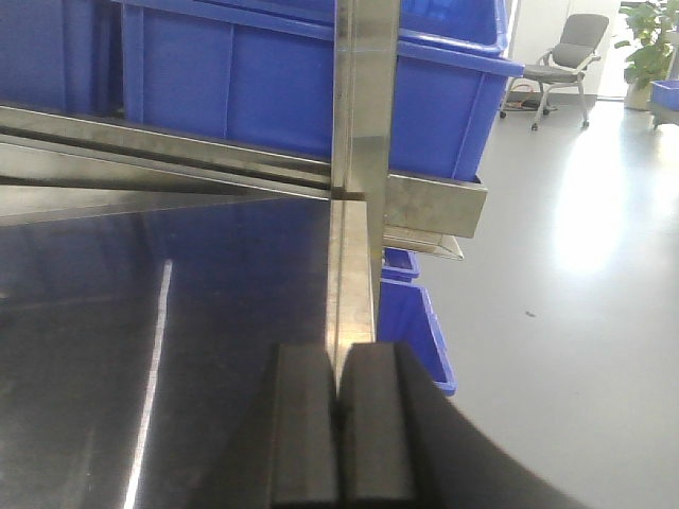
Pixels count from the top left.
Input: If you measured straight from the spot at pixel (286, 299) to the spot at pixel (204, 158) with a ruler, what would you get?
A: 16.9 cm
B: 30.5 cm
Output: B
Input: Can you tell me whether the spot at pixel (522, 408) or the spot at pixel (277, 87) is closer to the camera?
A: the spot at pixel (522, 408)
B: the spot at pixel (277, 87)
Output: B
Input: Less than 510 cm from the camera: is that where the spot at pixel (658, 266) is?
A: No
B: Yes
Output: B
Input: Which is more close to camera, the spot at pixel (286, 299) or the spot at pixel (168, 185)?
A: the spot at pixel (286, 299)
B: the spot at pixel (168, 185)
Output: A
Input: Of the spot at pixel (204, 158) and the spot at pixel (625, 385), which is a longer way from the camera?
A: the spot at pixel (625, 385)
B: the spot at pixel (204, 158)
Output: A
